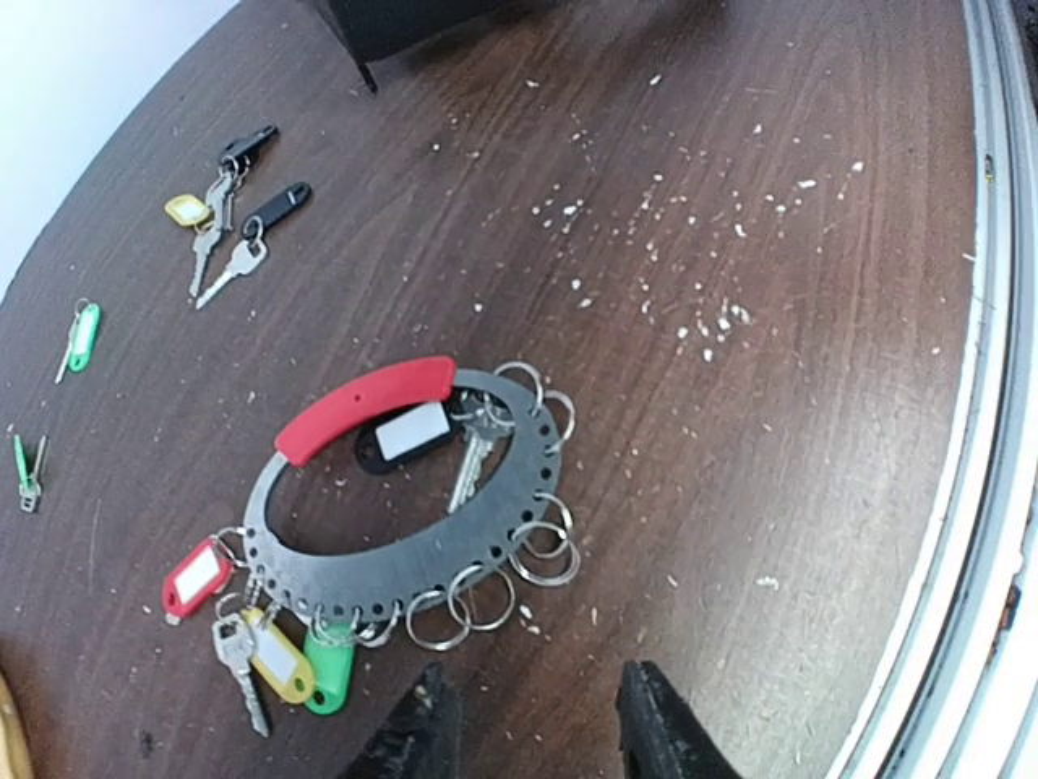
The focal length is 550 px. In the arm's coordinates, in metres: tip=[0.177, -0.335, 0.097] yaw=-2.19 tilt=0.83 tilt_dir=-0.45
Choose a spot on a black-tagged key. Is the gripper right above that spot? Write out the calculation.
Black-tagged key: pixel (294, 198)
Spot straight below the gripper: (590, 652)
Offset right in the image ≈ -0.155 m
Offset up in the image ≈ 0.222 m
Image right, in the arm's axes = (cos(yaw), sin(yaw)) = (cos(-2.19), sin(-2.19)) = (-0.580, -0.814)
Image up, in the arm's axes = (-sin(yaw), cos(yaw)) = (0.814, -0.580)
Move = offset right × image right + offset up × image up = -0.155 × (-0.580, -0.814) + 0.222 × (0.814, -0.580) = (0.271, -0.003) m
Target = tip + move = (0.177, -0.335) + (0.271, -0.003) = (0.448, -0.338) m
Length of the move = √(0.271² + (-0.003)²) = 0.271 m
Lined up (within 0.02 m)? 0.271 ≥ 0.02, so no
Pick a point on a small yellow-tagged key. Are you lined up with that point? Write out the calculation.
Small yellow-tagged key: pixel (283, 666)
Spot straight below the gripper: (590, 652)
Offset right in the image ≈ -0.120 m
Offset up in the image ≈ -0.014 m
Image right, in the arm's axes = (cos(yaw), sin(yaw)) = (cos(-2.19), sin(-2.19)) = (-0.580, -0.814)
Image up, in the arm's axes = (-sin(yaw), cos(yaw)) = (0.814, -0.580)
Move = offset right × image right + offset up × image up = -0.120 × (-0.580, -0.814) + (-0.014) × (0.814, -0.580) = (0.058, 0.106) m
Target = tip + move = (0.177, -0.335) + (0.058, 0.106) = (0.235, -0.229) m
Length of the move = √(0.058² + 0.106²) = 0.121 m
Lined up (within 0.02 m)? 0.121 ≥ 0.02, so no
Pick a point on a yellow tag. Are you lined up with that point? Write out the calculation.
Yellow tag: pixel (188, 211)
Spot straight below the gripper: (590, 652)
Offset right in the image ≈ -0.244 m
Offset up in the image ≈ 0.237 m
Image right, in the arm's axes = (cos(yaw), sin(yaw)) = (cos(-2.19), sin(-2.19)) = (-0.580, -0.814)
Image up, in the arm's axes = (-sin(yaw), cos(yaw)) = (0.814, -0.580)
Move = offset right × image right + offset up × image up = -0.244 × (-0.580, -0.814) + 0.237 × (0.814, -0.580) = (0.334, 0.061) m
Target = tip + move = (0.177, -0.335) + (0.334, 0.061) = (0.511, -0.274) m
Length of the move = √(0.334² + 0.061²) = 0.340 m
Lined up (within 0.02 m)? 0.340 ≥ 0.02, so no
